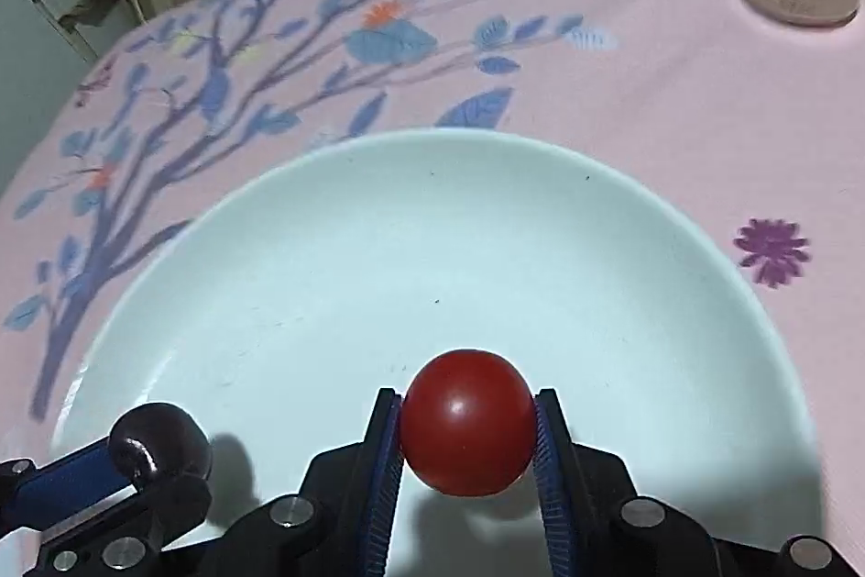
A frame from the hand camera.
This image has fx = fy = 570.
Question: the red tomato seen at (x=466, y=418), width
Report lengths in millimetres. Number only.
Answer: 27

